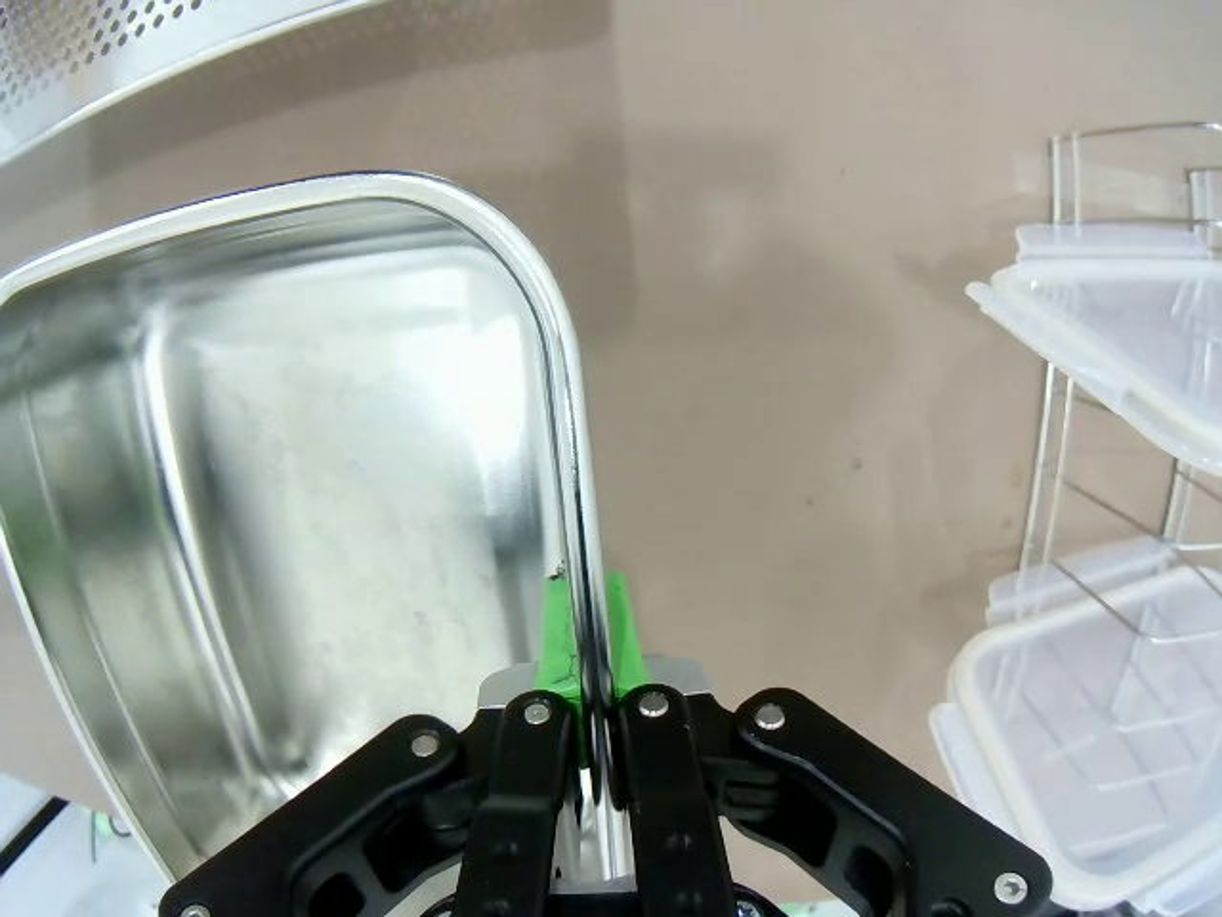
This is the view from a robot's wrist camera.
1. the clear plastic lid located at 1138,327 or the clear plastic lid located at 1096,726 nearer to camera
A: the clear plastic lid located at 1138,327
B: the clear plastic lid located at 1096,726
B
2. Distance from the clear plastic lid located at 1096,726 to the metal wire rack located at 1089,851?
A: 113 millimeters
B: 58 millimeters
B
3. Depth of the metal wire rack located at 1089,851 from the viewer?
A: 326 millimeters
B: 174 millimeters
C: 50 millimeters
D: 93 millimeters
B
